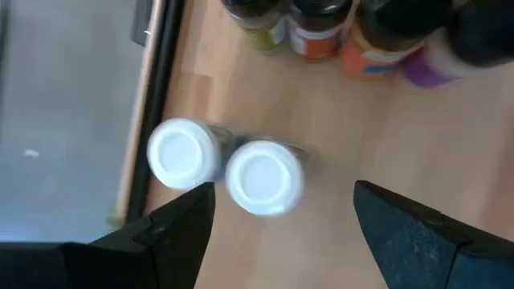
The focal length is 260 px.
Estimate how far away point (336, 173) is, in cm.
24.9
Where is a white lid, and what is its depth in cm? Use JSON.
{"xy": [265, 171], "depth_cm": 15.2}
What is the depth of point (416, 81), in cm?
20.7
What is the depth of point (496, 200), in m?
0.26
